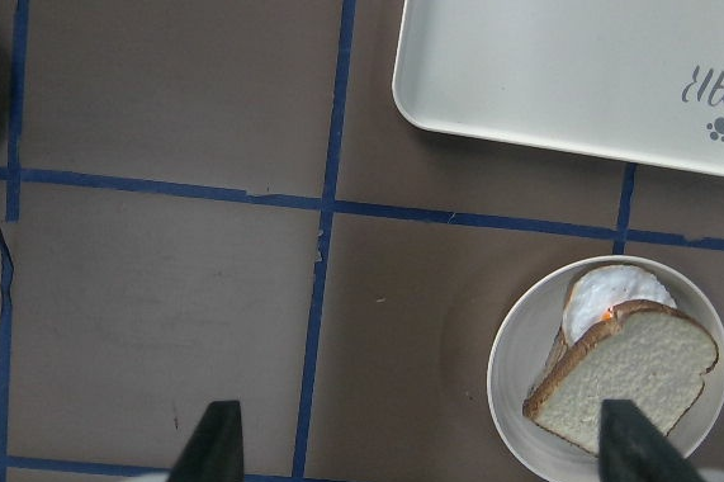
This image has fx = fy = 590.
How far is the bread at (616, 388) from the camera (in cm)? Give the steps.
Real size ~ 13.4 cm
Edge pixels: (572, 442), (680, 312)
Apparent size = sqrt((680 - 572)**2 + (442 - 312)**2) = 169 px
Depth = focal length * real size / apparent size = 590 * 13.4 / 169 = 46.8 cm
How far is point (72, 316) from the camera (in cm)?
46.4
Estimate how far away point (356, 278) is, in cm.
47.4
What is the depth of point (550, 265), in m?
0.483
